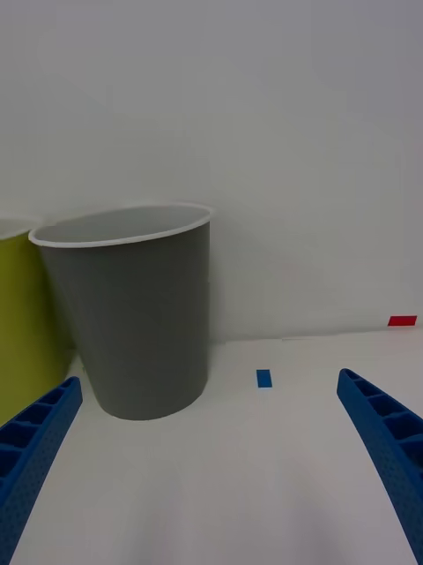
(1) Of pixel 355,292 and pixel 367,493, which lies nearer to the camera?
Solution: Pixel 367,493
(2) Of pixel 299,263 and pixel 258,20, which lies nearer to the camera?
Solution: Pixel 258,20
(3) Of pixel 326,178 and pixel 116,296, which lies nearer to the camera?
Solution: Pixel 116,296
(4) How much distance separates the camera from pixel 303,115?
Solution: Approximately 44.9 cm
